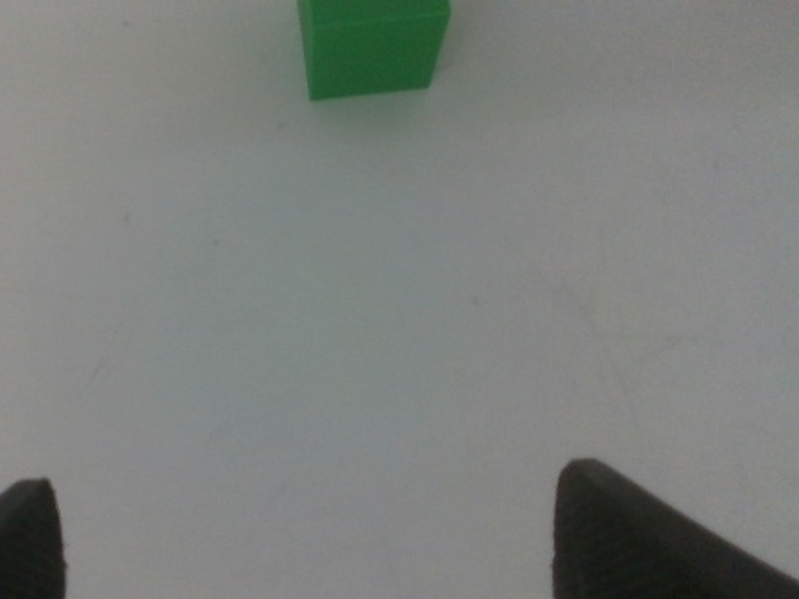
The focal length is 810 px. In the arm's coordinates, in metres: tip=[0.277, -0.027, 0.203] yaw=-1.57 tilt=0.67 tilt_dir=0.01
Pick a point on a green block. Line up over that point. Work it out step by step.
Green block: at (370, 38)
Going straight down, the gripper lands at: (320, 548)
Offset right in the image ≈ 0.028 m
Offset up in the image ≈ 0.183 m
Image right, in the arm's axes = (cos(yaw), sin(yaw)) = (cos(-1.57), sin(-1.57)) = (0.001, -1.000)
Image up, in the arm's axes = (-sin(yaw), cos(yaw)) = (1.000, 0.001)
Move = offset right × image right + offset up × image up = 0.028 × (0.001, -1.000) + 0.183 × (1.000, 0.001) = (0.183, -0.028) m
Goal = tip + move = (0.277, -0.027) + (0.183, -0.028) = (0.460, -0.055) m
Distance to move = √(0.183² + (-0.028)²) = 0.185 m
Lined up already (within 0.02 m)? 0.185 ≥ 0.02, so no
